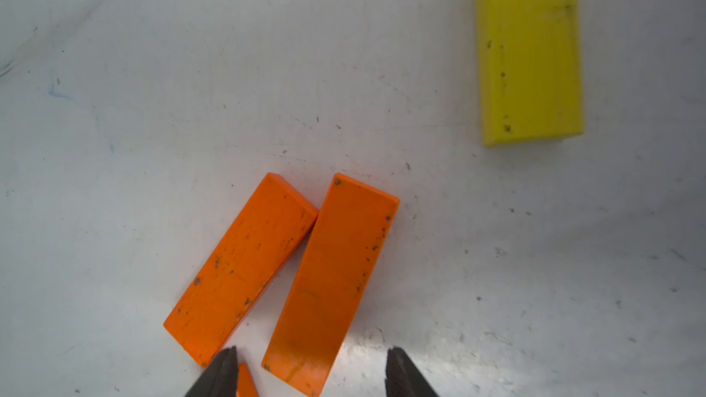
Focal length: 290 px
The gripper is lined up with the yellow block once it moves 3.0 inches right and 3.5 inches up.
